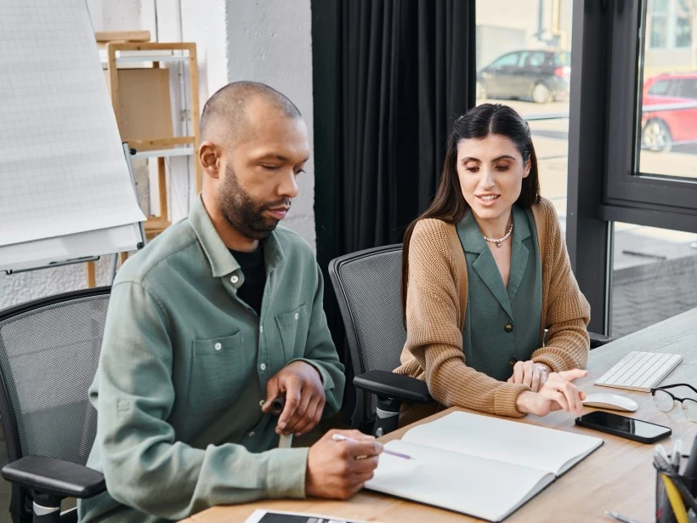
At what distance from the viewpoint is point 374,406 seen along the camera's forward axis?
82.7 inches

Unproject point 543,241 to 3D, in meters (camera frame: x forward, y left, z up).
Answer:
(2.05, -0.45, 0.05)

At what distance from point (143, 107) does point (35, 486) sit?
2.14 m

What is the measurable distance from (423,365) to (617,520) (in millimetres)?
791

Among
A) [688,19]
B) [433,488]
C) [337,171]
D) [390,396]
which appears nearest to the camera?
[433,488]

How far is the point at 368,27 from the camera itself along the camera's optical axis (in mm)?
3109

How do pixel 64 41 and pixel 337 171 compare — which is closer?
pixel 64 41

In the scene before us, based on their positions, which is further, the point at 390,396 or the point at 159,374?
the point at 390,396

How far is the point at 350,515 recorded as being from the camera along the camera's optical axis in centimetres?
120

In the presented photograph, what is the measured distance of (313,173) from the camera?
346 cm

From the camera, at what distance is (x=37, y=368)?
165cm

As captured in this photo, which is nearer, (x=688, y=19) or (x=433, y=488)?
(x=433, y=488)

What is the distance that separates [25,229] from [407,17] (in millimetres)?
1391

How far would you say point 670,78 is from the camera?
9.11 feet

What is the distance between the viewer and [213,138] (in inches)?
54.2

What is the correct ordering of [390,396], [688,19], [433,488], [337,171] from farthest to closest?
[337,171] → [688,19] → [390,396] → [433,488]

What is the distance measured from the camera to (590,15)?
2761 millimetres

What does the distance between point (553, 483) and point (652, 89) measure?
6.06 feet

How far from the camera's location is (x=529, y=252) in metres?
2.01

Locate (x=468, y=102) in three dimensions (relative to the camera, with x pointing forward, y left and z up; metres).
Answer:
(2.89, -0.39, 0.52)

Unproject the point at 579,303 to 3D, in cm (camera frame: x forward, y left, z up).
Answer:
(207, -54, -10)

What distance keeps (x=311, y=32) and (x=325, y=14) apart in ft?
0.28

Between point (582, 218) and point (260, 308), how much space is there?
5.55 ft
